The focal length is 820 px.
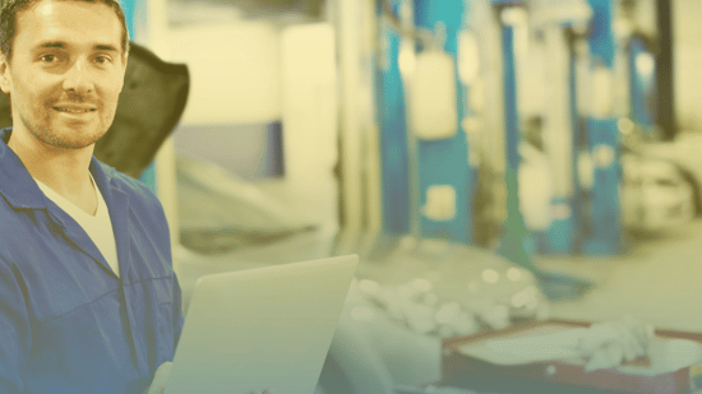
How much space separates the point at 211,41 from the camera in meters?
3.65

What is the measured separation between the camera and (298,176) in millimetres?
4452

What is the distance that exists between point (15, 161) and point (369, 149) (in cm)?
379

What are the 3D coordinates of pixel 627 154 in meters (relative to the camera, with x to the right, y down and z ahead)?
(3.40, -0.52, 10.22)

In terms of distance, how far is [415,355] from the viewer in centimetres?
241

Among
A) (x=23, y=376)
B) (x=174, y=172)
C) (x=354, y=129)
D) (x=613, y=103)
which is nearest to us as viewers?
(x=23, y=376)

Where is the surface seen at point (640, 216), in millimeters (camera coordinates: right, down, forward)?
(3391, 224, 9739)

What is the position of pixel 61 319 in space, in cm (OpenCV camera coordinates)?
(-44, 19, 125)

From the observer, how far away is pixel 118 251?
1390mm

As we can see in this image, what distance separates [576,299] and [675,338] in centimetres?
331

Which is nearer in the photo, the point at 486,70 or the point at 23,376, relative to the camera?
the point at 23,376

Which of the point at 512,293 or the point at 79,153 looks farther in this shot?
the point at 512,293

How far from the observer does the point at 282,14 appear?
4.23 meters

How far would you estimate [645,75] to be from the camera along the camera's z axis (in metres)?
13.2

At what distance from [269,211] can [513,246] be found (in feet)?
8.62

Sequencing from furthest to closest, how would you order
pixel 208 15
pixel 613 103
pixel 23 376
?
pixel 613 103 > pixel 208 15 > pixel 23 376

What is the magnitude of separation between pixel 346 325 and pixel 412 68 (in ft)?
9.31

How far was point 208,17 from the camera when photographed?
3.54 metres

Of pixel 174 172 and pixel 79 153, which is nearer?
pixel 79 153

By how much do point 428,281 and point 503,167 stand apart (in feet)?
14.3

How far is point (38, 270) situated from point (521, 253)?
444 centimetres

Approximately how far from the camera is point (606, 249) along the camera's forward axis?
276 inches

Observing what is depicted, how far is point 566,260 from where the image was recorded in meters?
6.74
